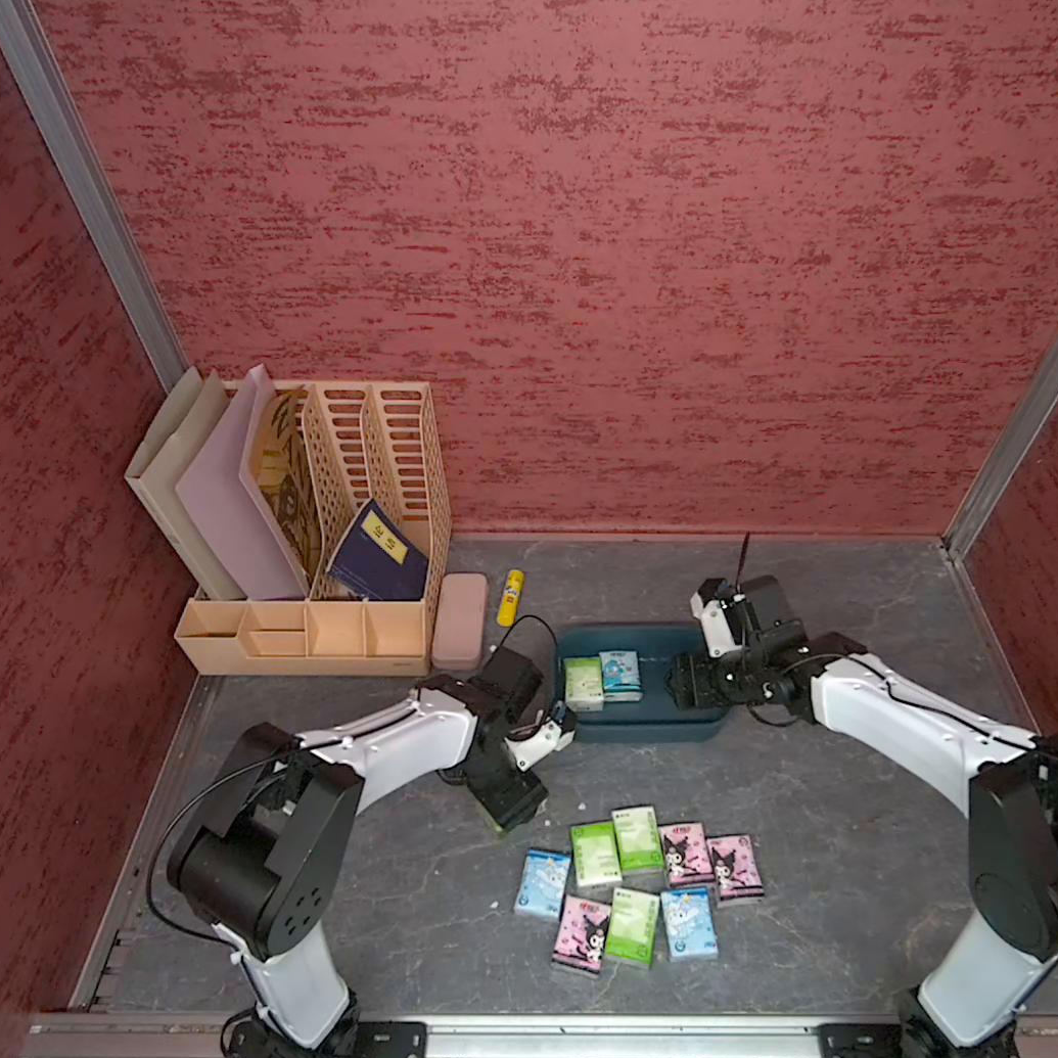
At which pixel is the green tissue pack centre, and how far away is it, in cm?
(637, 830), 89.1 cm
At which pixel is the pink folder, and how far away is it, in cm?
(251, 553), 105.2 cm
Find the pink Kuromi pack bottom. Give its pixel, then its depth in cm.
(583, 926), 81.8 cm
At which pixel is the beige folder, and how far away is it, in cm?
(183, 425), 93.1 cm
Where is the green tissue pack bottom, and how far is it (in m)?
(633, 922), 0.822 m
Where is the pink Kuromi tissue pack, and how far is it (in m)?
(688, 861), 0.867 m
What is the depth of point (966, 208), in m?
0.864
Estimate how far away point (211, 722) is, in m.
1.029
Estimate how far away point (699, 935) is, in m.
0.816
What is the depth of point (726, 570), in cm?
120.5
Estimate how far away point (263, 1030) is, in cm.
64.3
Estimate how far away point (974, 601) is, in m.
1.228
